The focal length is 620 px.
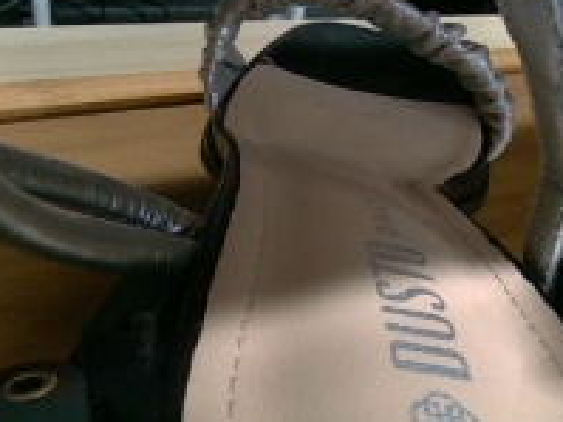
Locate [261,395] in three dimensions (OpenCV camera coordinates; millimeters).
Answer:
(-2, 21, 70)

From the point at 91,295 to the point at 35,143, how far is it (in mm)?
74

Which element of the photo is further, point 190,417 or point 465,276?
point 465,276

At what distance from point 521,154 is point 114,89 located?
0.17 metres

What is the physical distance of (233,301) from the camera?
8.2 cm

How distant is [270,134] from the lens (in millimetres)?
166

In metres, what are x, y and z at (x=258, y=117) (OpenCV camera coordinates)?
(-0.006, -0.025, 0.170)

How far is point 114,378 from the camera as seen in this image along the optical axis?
0.07 meters

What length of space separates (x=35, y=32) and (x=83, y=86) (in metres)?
0.07

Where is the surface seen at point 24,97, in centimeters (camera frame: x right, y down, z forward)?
(-9.1, -4.0, 22.6)

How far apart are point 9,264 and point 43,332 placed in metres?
0.03

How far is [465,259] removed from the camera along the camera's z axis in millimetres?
95

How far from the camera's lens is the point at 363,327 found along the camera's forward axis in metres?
0.08

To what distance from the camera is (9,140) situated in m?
0.21

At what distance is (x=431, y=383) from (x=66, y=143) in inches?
6.90

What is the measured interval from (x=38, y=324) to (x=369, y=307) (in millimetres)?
105

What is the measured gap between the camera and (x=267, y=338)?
0.08 m

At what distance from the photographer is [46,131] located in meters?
0.22

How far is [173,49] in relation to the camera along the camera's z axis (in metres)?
0.29
